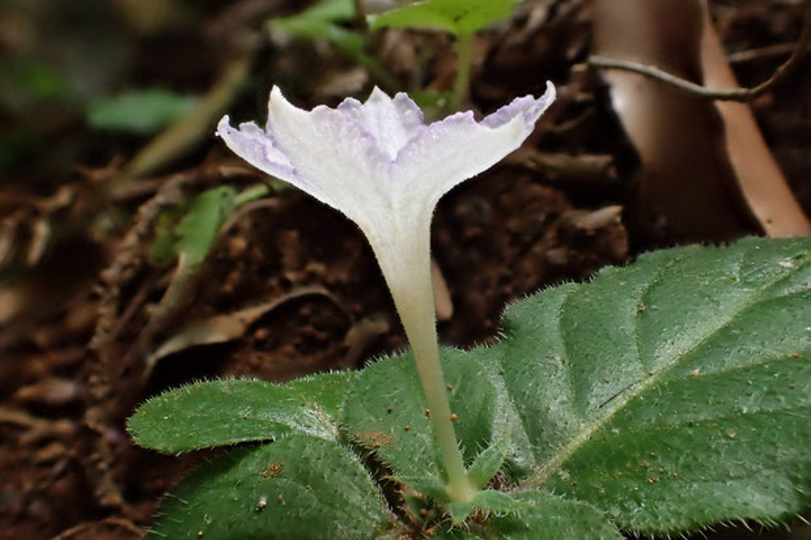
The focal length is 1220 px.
Input: Find out if the flower petal at pixel column 462, row 149 is farther than 50 mm from the camera
Output: yes
Input: At what distance from the camera does the hairy flower tube at pixel column 390, row 196 appear?
Output: roughly 105 mm
Input: Depth estimate for the green leaf at pixel column 238, row 412, please.
Output: roughly 123 mm
